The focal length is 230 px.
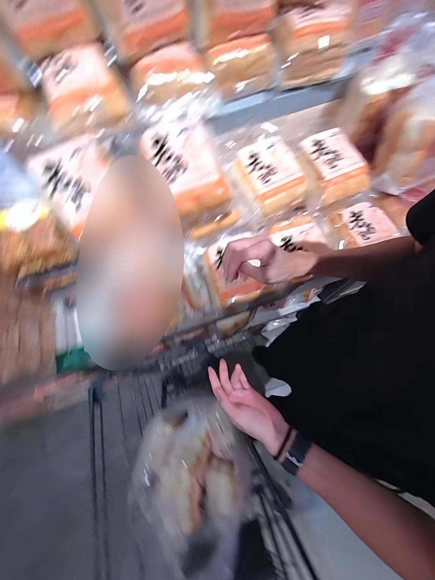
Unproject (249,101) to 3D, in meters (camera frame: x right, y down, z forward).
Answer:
(0.076, -0.450, 0.544)

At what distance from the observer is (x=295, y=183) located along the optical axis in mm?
547

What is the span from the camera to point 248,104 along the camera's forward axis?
54.2 cm

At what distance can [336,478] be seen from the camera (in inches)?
13.35

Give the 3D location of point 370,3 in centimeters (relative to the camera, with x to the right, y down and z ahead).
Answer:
(33.9, -63.6, 50.5)

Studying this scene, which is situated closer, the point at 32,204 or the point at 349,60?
the point at 32,204

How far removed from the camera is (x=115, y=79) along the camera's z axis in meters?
0.436

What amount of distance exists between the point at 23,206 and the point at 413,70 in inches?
35.46

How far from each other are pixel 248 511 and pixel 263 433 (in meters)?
0.590

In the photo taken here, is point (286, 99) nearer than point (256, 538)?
Yes

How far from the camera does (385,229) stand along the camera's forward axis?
58.8 centimetres

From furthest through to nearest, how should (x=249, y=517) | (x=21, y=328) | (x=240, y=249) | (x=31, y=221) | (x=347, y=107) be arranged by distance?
(x=249, y=517), (x=347, y=107), (x=21, y=328), (x=31, y=221), (x=240, y=249)

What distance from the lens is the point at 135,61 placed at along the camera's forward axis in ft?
1.498

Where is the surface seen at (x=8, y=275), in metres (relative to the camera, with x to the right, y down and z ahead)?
(-0.431, -0.030, 0.469)

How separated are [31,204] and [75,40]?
1.017 feet

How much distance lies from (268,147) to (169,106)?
0.799 feet

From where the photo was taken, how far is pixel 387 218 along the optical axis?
1.951 ft

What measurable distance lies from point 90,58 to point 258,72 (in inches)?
13.42

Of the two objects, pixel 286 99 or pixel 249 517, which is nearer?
pixel 286 99

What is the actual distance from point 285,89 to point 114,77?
38.5 centimetres

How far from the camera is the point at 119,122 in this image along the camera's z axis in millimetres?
454

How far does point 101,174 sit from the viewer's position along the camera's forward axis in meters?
0.427

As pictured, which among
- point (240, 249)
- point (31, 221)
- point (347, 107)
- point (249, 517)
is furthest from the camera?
point (249, 517)
